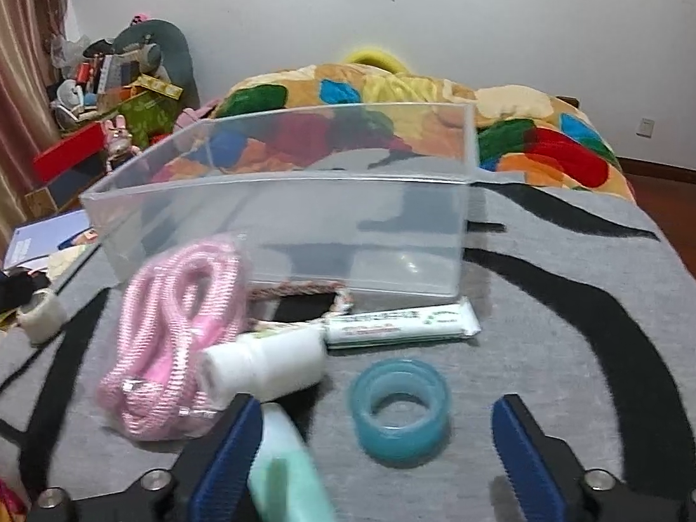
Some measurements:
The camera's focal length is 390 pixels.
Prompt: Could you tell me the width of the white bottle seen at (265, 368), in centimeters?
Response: 2.7 centimeters

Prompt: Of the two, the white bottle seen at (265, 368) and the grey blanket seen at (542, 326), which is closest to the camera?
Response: the white bottle

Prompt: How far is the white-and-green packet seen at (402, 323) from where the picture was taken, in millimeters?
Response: 185 millimeters

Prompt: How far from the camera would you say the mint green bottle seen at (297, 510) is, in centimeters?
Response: 11.6 centimeters

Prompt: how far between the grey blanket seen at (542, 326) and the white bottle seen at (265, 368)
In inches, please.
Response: 5.3 inches

